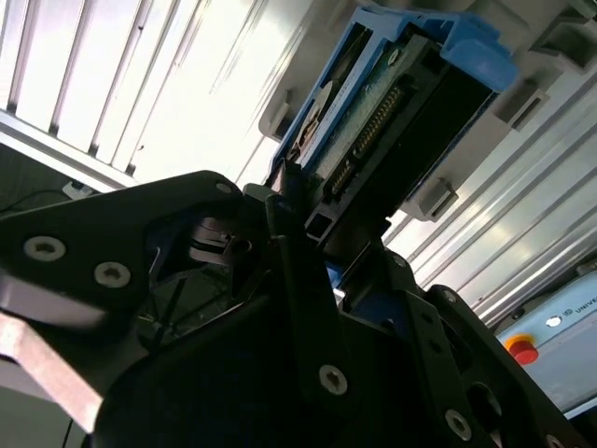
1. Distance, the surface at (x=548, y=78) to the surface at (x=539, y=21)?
around 48 mm
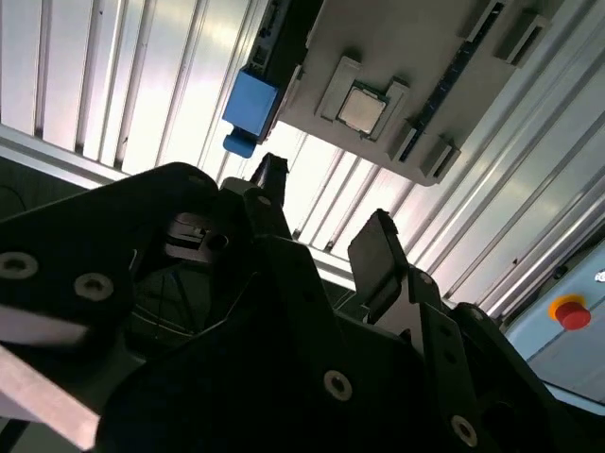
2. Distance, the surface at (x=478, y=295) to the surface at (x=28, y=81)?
around 528 mm
